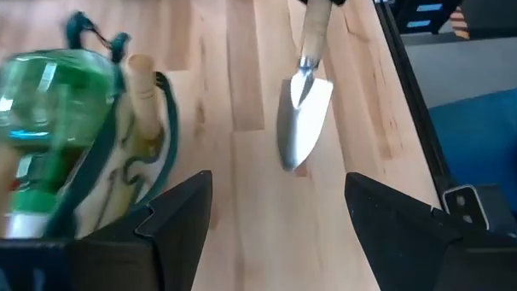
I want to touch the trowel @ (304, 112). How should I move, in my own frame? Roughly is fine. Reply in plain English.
Looks like 27 mm to the right, 6 mm up and 98 mm forward.

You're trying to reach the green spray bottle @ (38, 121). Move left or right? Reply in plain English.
It's left for the green spray bottle @ (38, 121).

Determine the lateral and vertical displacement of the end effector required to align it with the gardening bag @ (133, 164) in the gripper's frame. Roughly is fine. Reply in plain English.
The in-plane displacement from the gripper axis to the gardening bag @ (133, 164) amounts to 107 mm to the left and 39 mm down.

